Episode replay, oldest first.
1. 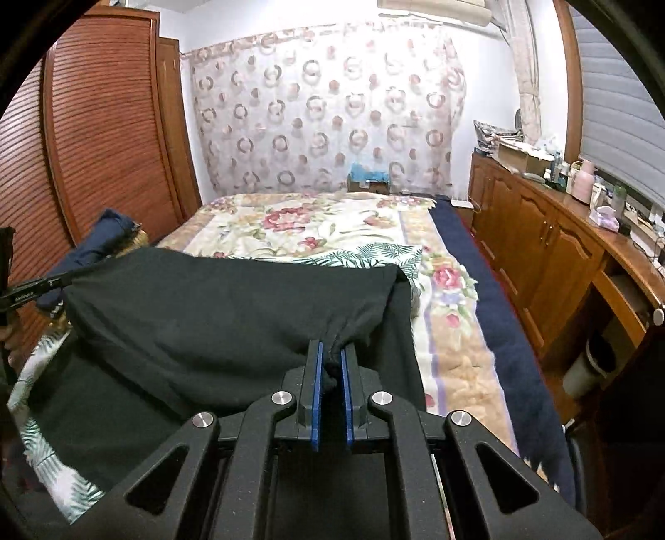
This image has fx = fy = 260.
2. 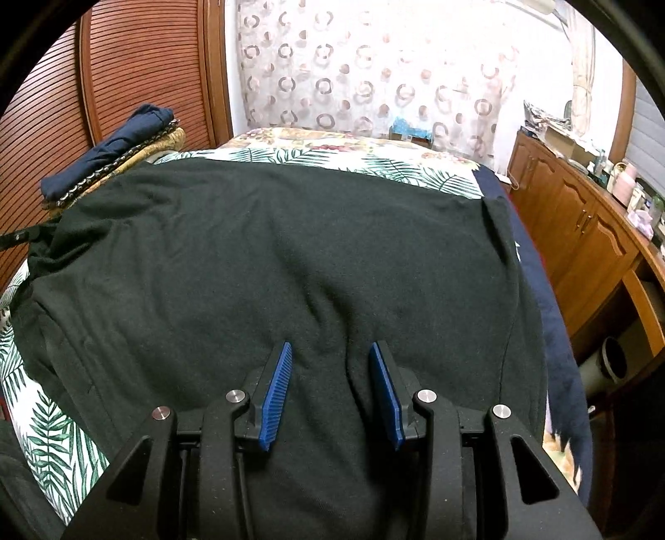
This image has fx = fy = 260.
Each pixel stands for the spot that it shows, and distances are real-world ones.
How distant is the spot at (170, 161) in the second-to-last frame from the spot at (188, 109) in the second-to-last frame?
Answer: 1.04 m.
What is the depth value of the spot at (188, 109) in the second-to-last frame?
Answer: 1.62 m.
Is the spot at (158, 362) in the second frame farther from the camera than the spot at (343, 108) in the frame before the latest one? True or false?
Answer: False.
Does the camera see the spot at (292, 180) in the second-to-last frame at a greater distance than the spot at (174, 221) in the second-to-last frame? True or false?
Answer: True.
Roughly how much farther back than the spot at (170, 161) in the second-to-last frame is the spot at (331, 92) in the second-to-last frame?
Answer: 0.50 m.
